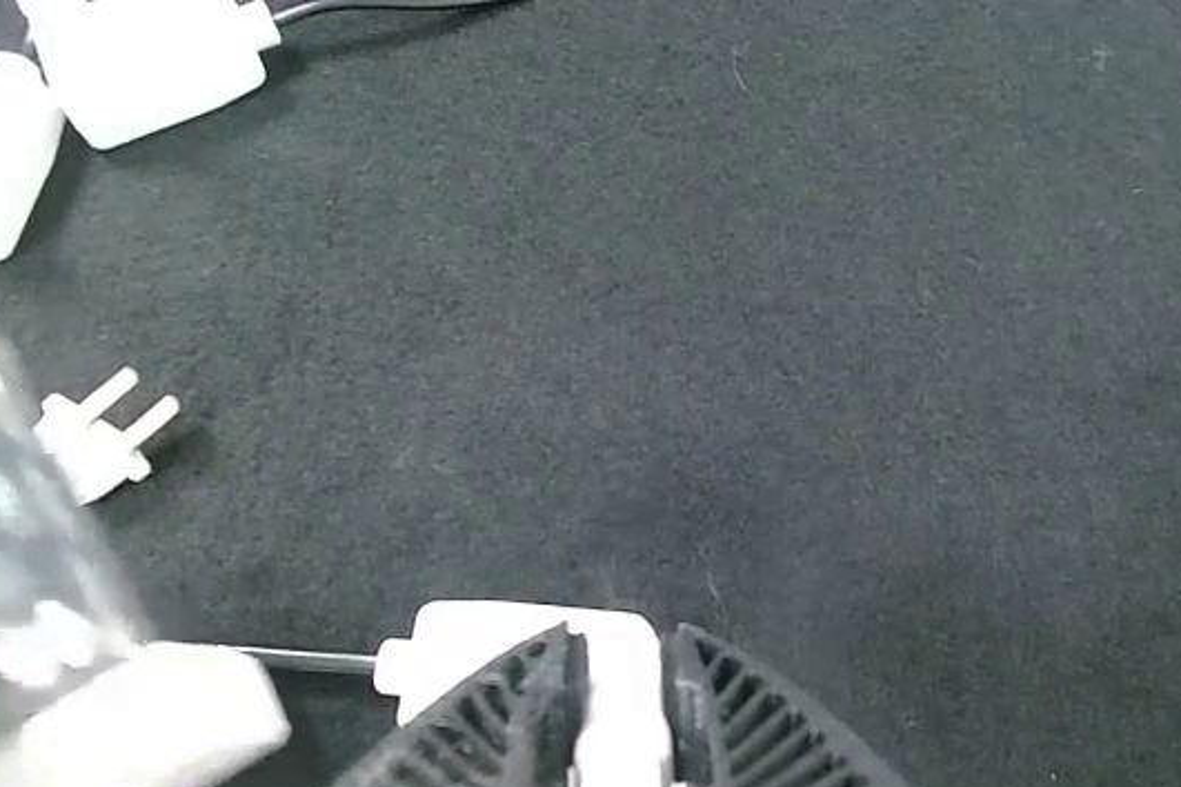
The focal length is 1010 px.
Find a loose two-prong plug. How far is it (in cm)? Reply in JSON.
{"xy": [98, 434], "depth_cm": 21.7}
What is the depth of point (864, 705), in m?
0.213
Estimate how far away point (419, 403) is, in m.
0.238
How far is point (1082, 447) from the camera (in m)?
0.233
